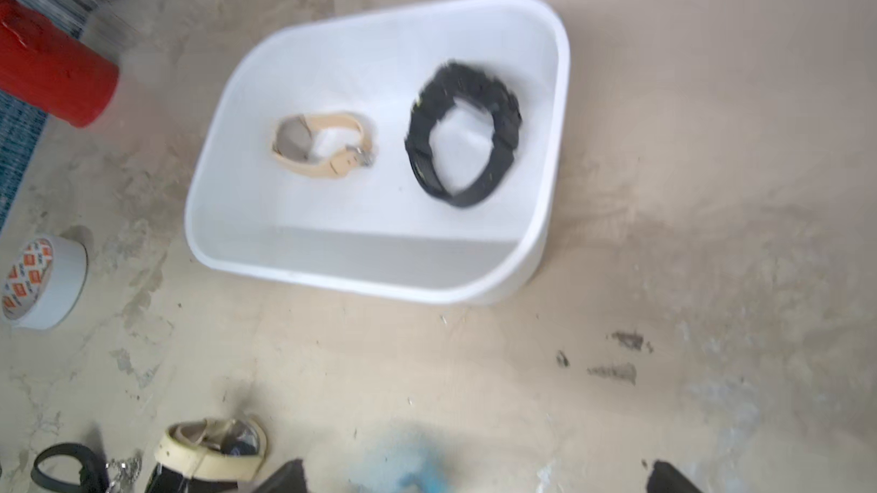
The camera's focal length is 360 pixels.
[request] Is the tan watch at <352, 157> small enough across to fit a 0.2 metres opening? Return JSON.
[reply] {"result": true}
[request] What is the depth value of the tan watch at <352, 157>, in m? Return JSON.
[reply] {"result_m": 0.279}
